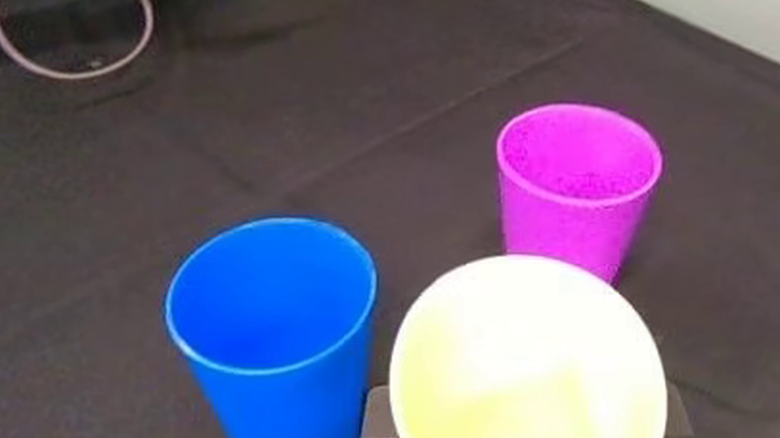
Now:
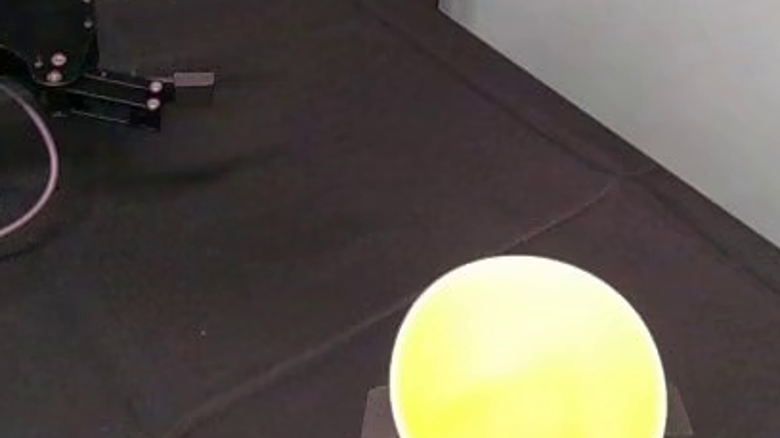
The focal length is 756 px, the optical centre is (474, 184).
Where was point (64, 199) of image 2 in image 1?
[153, 56]
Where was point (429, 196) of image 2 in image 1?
[456, 37]
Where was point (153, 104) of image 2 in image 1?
out of view
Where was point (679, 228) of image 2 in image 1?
[672, 46]
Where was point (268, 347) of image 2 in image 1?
[342, 138]
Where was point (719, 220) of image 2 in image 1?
[706, 39]
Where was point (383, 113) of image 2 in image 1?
out of view
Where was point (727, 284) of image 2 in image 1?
[716, 79]
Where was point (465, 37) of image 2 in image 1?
out of view
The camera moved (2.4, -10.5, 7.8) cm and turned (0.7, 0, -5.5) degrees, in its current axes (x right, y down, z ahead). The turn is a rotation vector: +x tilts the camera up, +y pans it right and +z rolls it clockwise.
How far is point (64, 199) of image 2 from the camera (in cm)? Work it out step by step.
Match in image 1: (153, 56)
Lens distortion: small
With the camera's turn undone = (153, 56) rotated by (-0.7, 0, 5.5) degrees = (167, 35)
Disparity in y = 35 - 199 = -164 px
Pixels from centre = 35 - 184 = -149 px
Depth = (focal length × move down - pixels from centre × move ahead) / disparity = (756 × (-10.5) - (-149) × 7.8) / (-164) = (-7938 - (-1162.2)) / (-164) = -6775.8 / (-164) = 41.3 cm
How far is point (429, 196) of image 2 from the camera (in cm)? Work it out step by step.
Match in image 1: (456, 37)
Lens distortion: small
With the camera's turn undone = (456, 37) rotated by (-0.7, 0, 5.5) degrees = (470, 46)
Disparity in y = 46 - 196 = -150 px
Pixels from centre = 46 - 184 = -138 px
Depth = (focal length × move down - pixels from centre × move ahead) / disparity = (756 × (-10.5) - (-138) × 7.8) / (-150) = (-7938 - (-1076.4)) / (-150) = -6861.6 / (-150) = 45.7 cm
